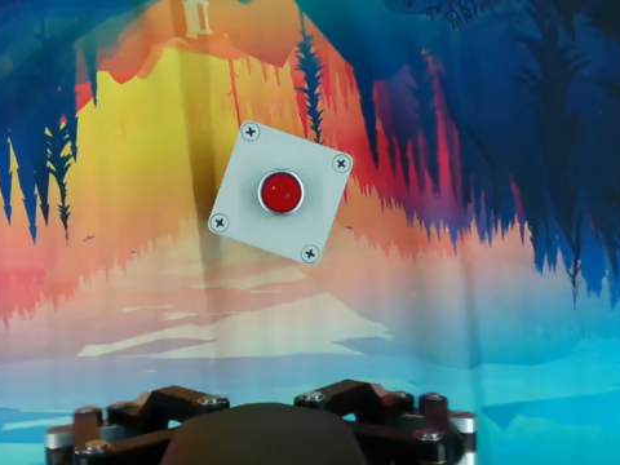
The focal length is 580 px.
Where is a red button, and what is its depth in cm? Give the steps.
Location: (282, 193)
Endpoints: (260, 191), (302, 191)
Apparent size = 302 - 260 = 42 px
Real size ~ 2.6 cm
Depth = focal length * real size / apparent size = 580 * 2.6 / 42 = 35.9 cm
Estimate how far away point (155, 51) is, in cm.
43.3
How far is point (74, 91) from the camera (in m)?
0.436
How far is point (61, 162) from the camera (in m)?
0.437
